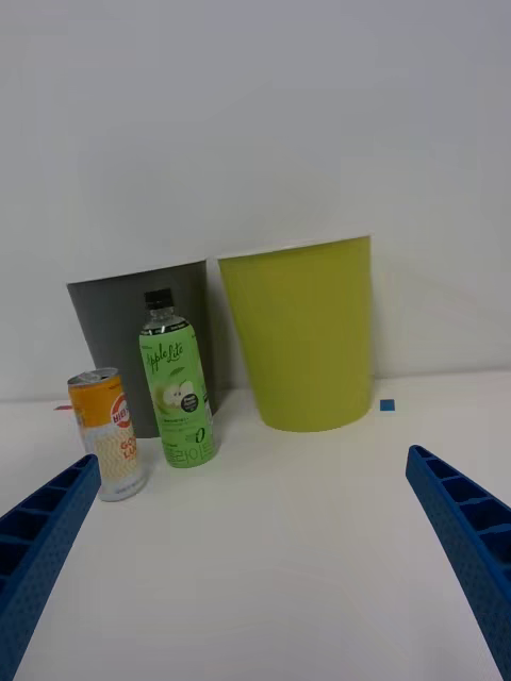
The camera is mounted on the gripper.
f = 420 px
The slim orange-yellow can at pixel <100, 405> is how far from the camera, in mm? 413 millimeters.
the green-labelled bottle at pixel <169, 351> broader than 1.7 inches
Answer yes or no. Yes.
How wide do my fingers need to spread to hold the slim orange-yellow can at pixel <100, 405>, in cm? 5.0 centimeters.
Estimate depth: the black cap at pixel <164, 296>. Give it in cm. 45.5 centimeters.
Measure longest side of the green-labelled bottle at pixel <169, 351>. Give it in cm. 20.3 centimeters.
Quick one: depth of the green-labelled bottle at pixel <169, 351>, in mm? 449 millimeters.
